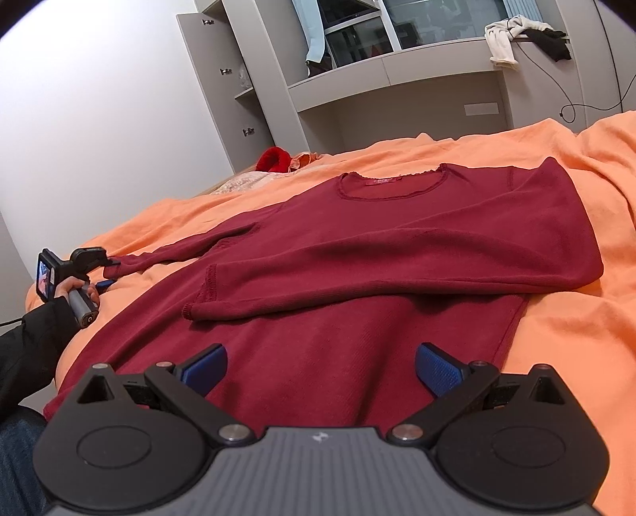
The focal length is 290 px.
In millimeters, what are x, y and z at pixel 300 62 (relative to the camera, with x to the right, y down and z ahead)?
(-160, -1585, 1787)

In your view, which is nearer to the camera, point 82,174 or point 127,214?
point 82,174

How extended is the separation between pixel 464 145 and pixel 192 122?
1925 mm

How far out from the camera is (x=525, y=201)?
23.2 cm

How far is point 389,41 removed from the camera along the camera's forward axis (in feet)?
5.717

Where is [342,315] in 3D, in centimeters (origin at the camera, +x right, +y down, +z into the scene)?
(1.3, 2.6, 18.4)

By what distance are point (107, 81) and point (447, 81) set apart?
2290 millimetres

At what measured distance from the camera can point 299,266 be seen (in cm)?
26.2

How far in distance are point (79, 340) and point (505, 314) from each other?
0.444 meters

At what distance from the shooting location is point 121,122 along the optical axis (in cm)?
132.8

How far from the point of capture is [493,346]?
0.135 m

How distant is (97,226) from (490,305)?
6.095 feet

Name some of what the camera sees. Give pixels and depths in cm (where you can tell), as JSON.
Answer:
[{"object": "orange bed cover", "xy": [576, 337]}, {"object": "dark red long-sleeved sweater", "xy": [397, 238], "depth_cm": 23.4}]

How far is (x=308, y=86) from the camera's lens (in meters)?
1.658

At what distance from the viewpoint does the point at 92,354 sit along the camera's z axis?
0.719ft

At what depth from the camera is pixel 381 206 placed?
13.77 inches

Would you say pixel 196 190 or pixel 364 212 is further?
pixel 196 190

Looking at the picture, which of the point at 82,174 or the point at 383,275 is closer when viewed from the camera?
the point at 383,275
